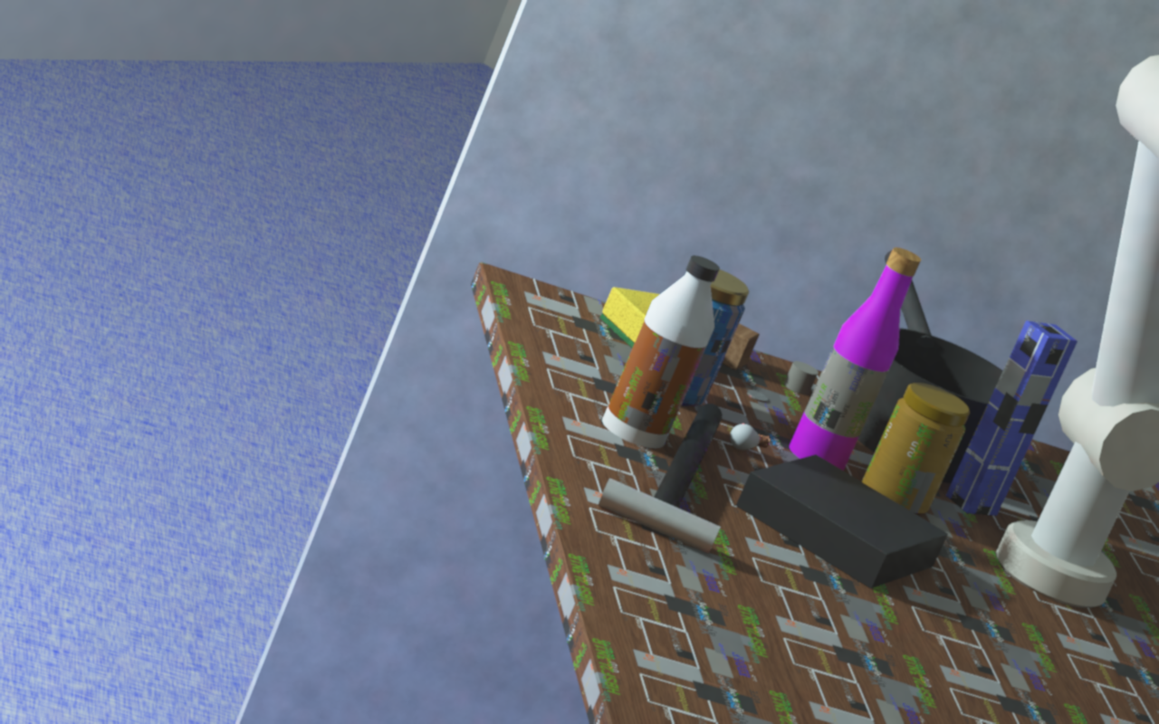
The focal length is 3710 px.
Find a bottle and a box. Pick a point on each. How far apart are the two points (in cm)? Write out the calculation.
Bottle: at (664, 358), depth: about 353.6 cm
Box: at (841, 520), depth: about 347.4 cm
Difference across the image: about 22.4 cm
Depth difference = 353.6 - 347.4 = 6.2 cm
Straight-line distance = sqrt(difference across the image^2 + depth difference^2) = sqrt(22.4^2 + 6.2^2) = 23.2 cm
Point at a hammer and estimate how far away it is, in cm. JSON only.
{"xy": [672, 489], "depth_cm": 341.9}
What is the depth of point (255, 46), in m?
6.845
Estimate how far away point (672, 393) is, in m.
3.552
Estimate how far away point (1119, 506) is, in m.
3.614
